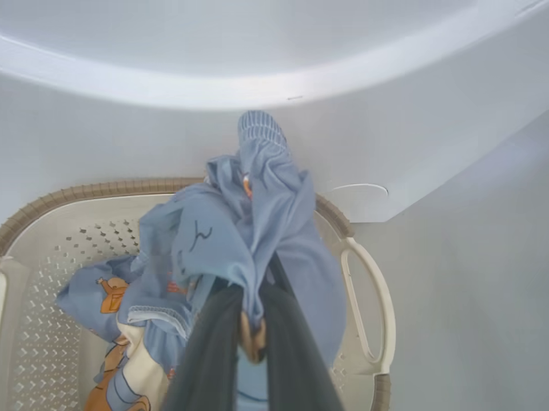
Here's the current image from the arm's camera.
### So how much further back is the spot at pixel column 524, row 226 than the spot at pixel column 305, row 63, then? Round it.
~34 centimeters

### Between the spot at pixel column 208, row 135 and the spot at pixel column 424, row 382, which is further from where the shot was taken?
the spot at pixel column 424, row 382

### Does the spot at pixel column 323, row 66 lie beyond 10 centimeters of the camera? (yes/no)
yes

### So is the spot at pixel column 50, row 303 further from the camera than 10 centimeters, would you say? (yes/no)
yes

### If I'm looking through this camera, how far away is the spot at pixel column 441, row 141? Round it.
~25 centimeters

